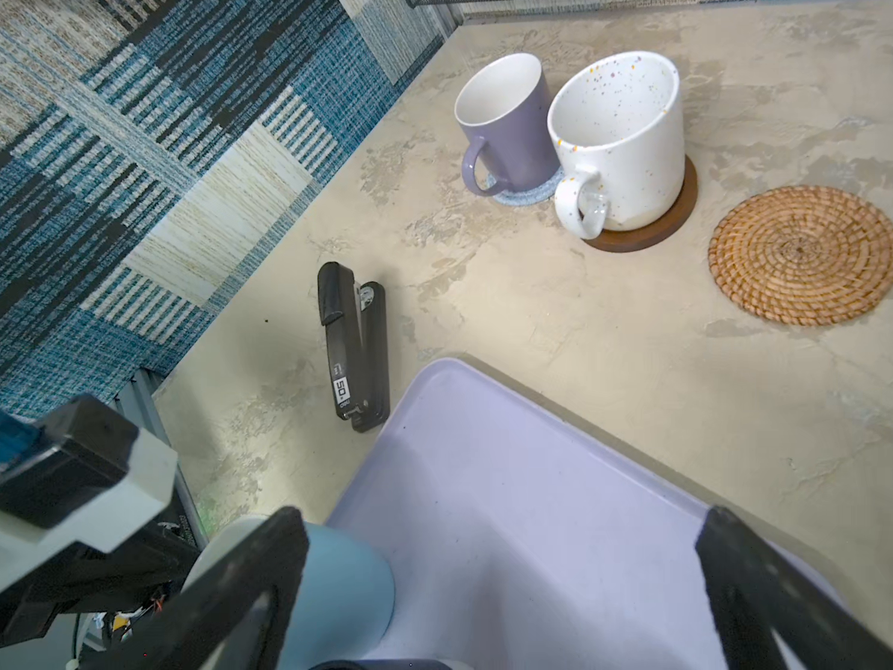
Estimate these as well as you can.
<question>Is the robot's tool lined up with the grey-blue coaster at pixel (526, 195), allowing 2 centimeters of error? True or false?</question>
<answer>False</answer>
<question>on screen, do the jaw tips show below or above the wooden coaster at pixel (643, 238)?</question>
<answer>Below</answer>
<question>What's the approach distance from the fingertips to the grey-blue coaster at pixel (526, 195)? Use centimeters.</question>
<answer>35.7 centimeters</answer>
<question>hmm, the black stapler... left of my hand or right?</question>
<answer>Left</answer>
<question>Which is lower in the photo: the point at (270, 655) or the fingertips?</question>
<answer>The point at (270, 655)</answer>
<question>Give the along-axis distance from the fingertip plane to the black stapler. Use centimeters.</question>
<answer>25.1 centimeters</answer>
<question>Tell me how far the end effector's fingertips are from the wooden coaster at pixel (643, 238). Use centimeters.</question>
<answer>27.8 centimeters</answer>
